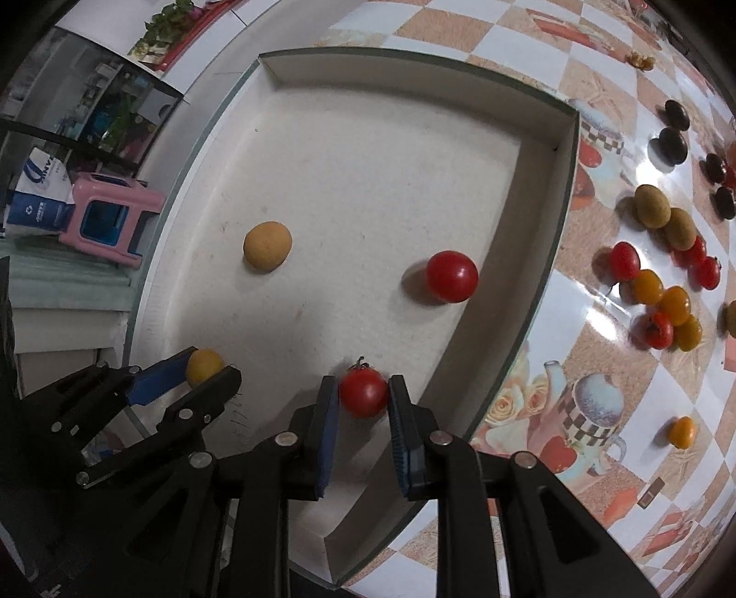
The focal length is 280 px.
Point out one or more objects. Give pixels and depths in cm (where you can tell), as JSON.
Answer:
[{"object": "checkered tablecloth", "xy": [598, 497]}, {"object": "red tomato", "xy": [451, 276], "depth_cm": 10.9}, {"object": "pink stool", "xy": [110, 221]}, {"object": "tan round fruit", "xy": [267, 245], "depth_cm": 13.0}, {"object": "stem", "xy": [360, 365]}, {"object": "yellow round fruit", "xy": [202, 366], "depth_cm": 14.0}]

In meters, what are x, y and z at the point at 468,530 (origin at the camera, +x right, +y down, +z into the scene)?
(0.022, 0.044, 0.042)

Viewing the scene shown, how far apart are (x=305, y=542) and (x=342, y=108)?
11.05 inches

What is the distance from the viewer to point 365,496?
0.136 meters

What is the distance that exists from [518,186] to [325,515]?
8.61 inches

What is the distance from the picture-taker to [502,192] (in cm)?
12.2

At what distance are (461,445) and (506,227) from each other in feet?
0.340

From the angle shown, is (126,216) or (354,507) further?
(126,216)

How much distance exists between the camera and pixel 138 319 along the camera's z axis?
0.156m

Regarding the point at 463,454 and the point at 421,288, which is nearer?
the point at 463,454

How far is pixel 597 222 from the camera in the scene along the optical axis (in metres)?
0.109

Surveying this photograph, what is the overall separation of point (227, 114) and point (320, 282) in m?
0.142

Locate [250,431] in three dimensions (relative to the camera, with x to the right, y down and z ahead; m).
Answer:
(-0.069, 0.072, 0.155)

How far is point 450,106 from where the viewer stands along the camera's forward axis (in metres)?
0.129

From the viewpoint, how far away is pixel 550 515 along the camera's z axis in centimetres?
4.6

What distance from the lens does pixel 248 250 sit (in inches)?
5.21

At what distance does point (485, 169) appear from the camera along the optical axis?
0.125 m

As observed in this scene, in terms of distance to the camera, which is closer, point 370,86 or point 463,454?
point 463,454
